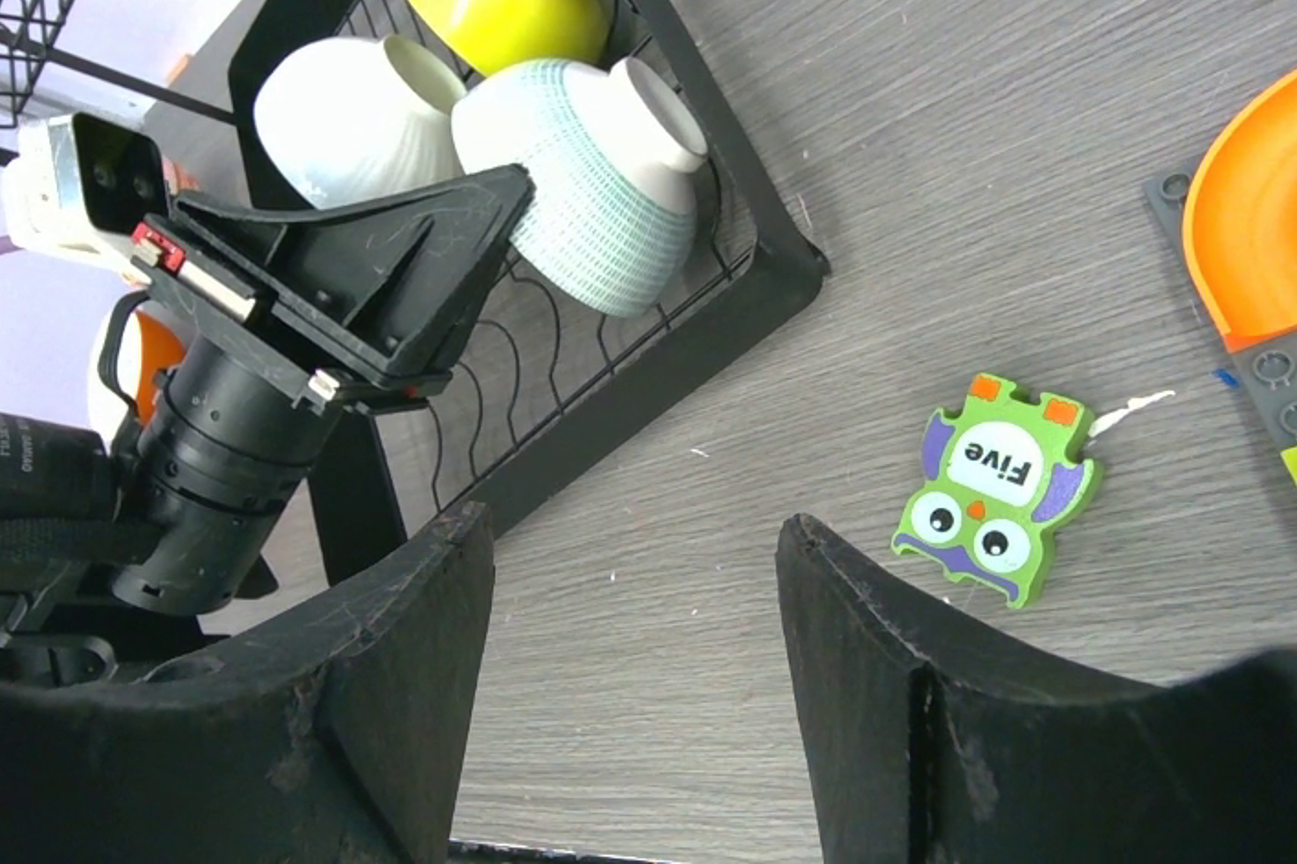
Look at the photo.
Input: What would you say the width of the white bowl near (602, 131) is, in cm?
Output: 9.5 cm
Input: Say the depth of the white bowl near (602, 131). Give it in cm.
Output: 27.6 cm
